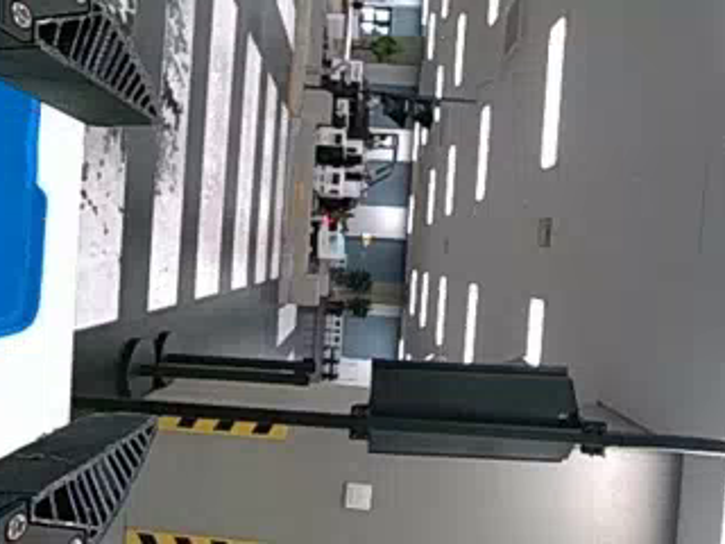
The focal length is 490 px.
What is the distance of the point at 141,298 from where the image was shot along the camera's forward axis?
7.795ft

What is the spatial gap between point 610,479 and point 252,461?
5.571 feet

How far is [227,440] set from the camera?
235.1 centimetres

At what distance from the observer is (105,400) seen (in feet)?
5.079

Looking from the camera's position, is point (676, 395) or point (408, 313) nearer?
point (676, 395)

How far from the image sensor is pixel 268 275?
5.615 m

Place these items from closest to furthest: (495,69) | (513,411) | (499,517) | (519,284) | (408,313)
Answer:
(513,411), (499,517), (519,284), (495,69), (408,313)

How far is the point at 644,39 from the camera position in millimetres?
2881

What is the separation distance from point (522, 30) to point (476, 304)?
10.245 feet

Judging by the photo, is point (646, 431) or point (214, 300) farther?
point (214, 300)

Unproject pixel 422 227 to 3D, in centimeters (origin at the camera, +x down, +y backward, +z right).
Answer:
(-94.8, -1057.5, 126.7)

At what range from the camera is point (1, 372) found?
1.521 feet

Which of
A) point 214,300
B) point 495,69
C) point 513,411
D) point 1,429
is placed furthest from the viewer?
point 495,69

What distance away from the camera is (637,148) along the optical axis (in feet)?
9.444

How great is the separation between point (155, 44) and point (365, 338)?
9.844 metres

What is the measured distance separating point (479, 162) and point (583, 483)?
189.13 inches

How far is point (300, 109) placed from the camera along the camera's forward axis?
667.3 centimetres

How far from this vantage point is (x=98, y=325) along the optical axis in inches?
78.16

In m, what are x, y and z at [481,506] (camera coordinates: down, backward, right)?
(1.114, -2.346, 0.560)

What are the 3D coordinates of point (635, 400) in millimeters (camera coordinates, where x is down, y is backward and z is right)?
(708, -2761, 1502)

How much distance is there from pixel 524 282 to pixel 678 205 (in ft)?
6.963

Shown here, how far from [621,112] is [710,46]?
0.744 m

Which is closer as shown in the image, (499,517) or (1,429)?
(1,429)
